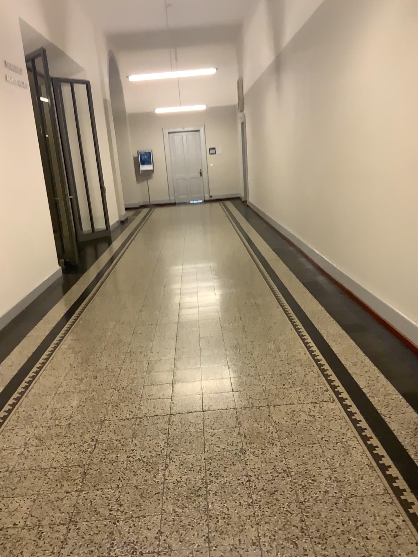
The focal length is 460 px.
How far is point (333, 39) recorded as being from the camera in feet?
15.4

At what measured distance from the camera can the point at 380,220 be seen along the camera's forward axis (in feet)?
12.5

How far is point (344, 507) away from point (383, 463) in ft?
1.19

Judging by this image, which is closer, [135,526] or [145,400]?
[135,526]

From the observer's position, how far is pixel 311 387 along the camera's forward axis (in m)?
3.01

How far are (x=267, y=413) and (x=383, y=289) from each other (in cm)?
175

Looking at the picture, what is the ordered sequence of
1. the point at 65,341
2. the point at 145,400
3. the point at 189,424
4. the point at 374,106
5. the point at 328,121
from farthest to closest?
1. the point at 328,121
2. the point at 65,341
3. the point at 374,106
4. the point at 145,400
5. the point at 189,424

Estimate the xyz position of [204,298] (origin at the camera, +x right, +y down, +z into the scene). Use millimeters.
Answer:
(-37, 277, 4992)

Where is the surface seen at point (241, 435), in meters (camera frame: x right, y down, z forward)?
(0.19, 0.90, 2.55)

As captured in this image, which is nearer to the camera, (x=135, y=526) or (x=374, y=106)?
(x=135, y=526)

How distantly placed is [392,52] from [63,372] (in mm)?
3411

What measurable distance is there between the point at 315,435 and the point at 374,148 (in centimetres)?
245

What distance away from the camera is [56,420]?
9.37 feet

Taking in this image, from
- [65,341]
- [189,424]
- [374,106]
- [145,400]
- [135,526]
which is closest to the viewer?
[135,526]

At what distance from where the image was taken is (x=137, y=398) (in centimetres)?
304

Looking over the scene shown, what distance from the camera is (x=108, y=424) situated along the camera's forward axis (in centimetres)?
277

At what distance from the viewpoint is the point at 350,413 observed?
265 cm

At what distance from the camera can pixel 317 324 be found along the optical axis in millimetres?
4074

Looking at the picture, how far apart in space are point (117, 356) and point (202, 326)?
86 centimetres

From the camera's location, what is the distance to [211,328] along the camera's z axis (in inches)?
163

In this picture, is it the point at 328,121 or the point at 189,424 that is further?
the point at 328,121

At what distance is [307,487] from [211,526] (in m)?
0.47

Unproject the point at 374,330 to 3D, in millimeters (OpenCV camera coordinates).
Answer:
(1361, 477, 3787)
